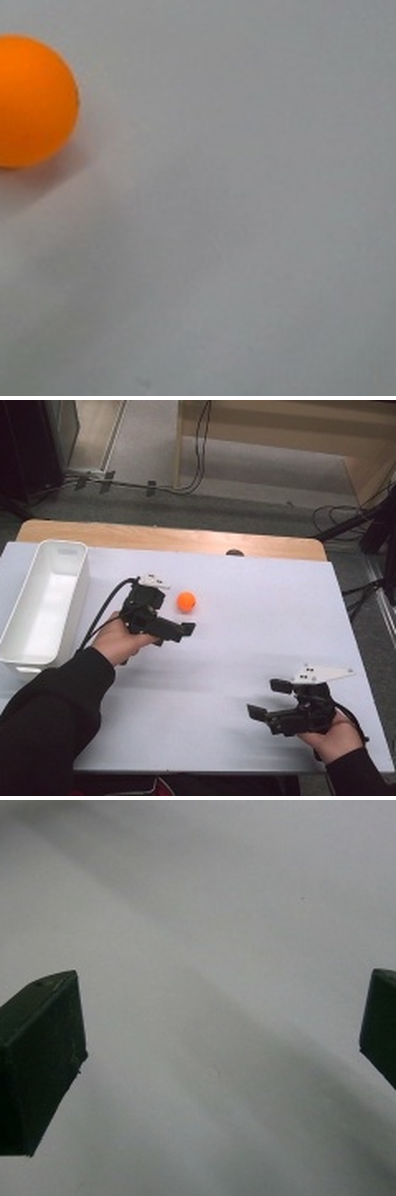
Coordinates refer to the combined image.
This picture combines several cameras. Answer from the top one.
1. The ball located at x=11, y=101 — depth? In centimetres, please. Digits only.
14.9
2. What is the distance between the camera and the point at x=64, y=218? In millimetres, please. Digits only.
171
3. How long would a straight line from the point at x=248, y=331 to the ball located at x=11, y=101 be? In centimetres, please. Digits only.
10.1
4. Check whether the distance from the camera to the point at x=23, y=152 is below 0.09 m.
Nope.
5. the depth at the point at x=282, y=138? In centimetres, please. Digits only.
21.4
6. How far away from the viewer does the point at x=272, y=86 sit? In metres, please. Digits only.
0.226
